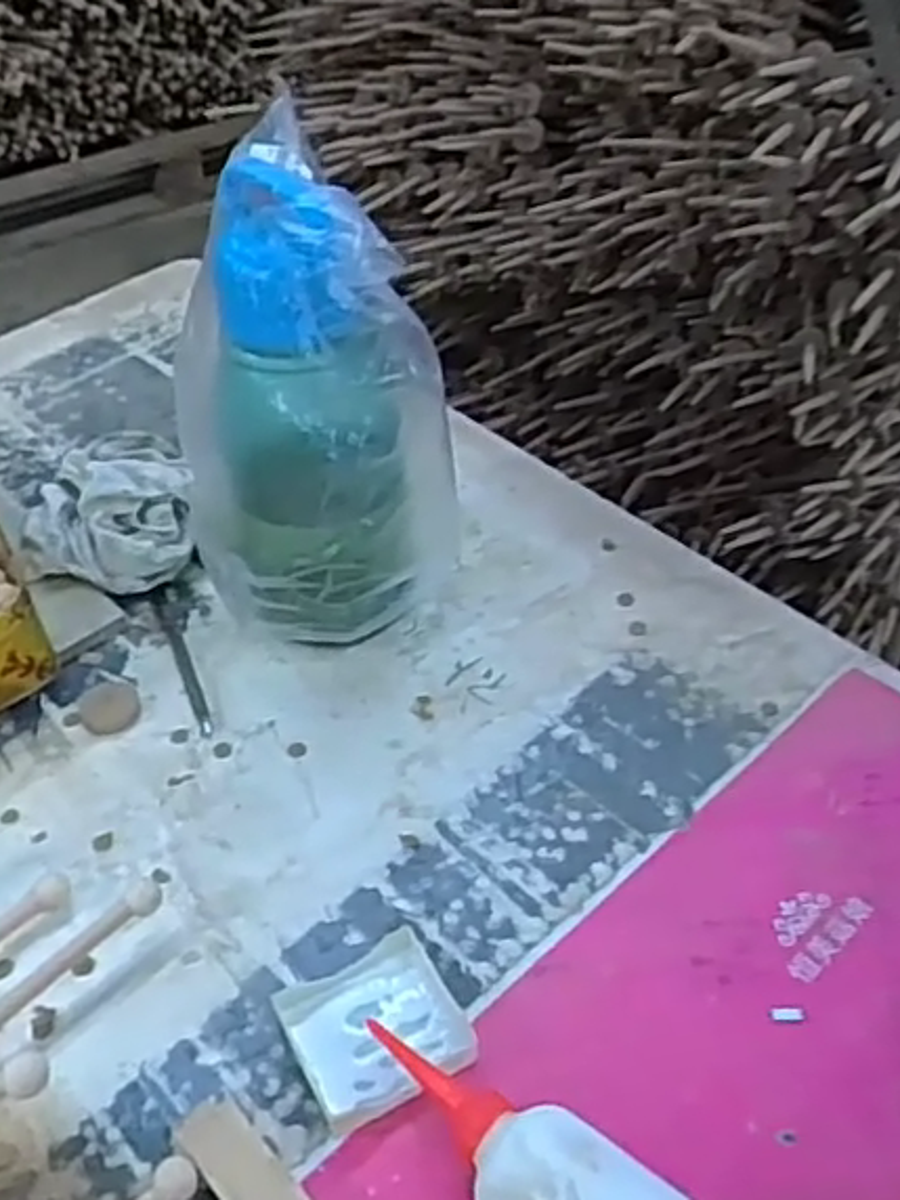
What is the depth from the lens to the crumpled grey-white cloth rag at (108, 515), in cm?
80.9
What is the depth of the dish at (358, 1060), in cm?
55.4
